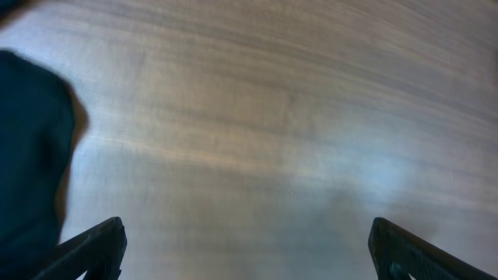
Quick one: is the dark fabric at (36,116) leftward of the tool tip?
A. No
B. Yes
B. Yes
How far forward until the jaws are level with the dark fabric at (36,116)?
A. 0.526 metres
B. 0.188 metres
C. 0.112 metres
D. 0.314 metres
C. 0.112 metres
